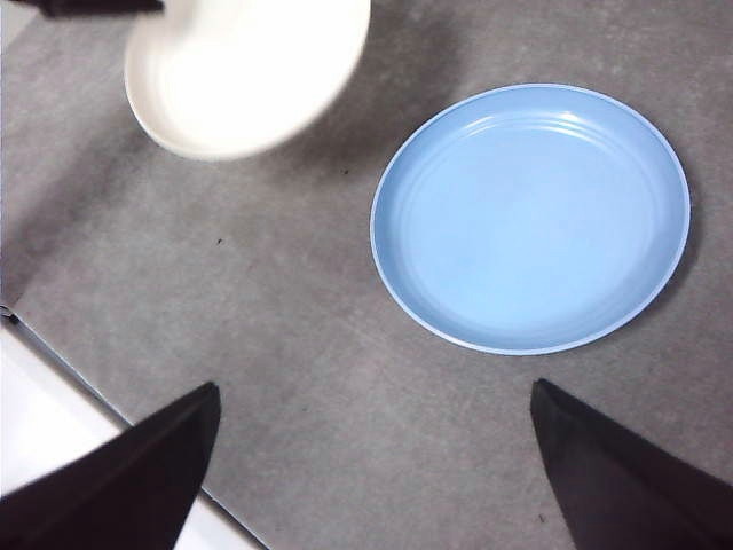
[request] Is the blue plate seen at <530, 212> too wide to go between the gripper's fingers at their full opening of 0.097 m? Write 1 for yes and 0 for no.
[reply] 1
[request] Quick one: in the image, is the blue plate seen at <530, 212> down or up from the white plate seen at <227, 77>?
[reply] down
[request] For the blue plate seen at <530, 212> to end up at the white plate seen at <227, 77>, does it shift right or left?
[reply] left
